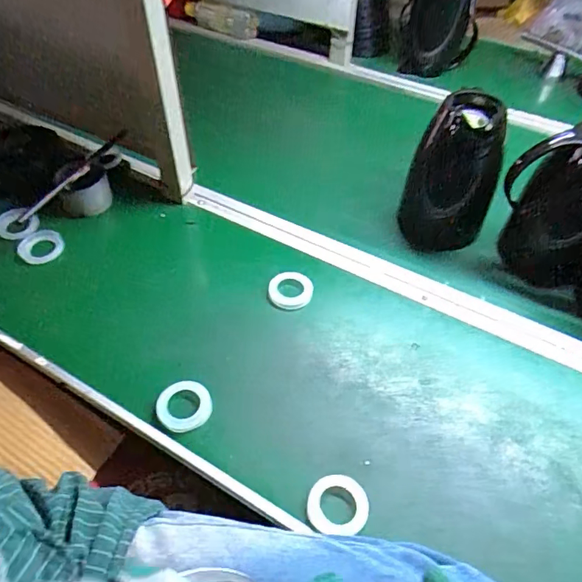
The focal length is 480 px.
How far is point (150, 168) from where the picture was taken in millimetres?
826

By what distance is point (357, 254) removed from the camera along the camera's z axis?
705mm

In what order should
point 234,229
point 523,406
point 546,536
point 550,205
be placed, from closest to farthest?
point 546,536, point 523,406, point 550,205, point 234,229

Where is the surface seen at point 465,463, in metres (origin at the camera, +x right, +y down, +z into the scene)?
(0.186, 0.184, 0.508)

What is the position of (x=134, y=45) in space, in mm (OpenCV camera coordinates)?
(-194, -303, 589)

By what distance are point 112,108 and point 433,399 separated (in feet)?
2.10

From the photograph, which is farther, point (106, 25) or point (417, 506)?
point (106, 25)

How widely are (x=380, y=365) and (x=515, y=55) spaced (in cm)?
106.3

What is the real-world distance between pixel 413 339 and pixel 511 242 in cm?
22.9

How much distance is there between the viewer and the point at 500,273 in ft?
2.38

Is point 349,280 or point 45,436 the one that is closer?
point 45,436

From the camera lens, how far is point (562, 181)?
0.61 metres

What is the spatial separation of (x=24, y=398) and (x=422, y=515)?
479 millimetres

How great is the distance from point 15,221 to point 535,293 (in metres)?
0.79

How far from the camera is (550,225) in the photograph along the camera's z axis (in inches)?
25.83

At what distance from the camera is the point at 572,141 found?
0.57m

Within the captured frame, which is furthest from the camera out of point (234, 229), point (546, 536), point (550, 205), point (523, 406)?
point (234, 229)

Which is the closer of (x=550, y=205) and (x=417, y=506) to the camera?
(x=417, y=506)

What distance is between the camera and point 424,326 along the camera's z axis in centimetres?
63.1

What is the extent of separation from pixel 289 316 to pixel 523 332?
31.3 centimetres

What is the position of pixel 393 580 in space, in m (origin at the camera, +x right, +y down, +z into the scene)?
(0.070, 0.198, 0.326)

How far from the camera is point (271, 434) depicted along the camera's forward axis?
0.53 meters

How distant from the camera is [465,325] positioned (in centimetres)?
64.8
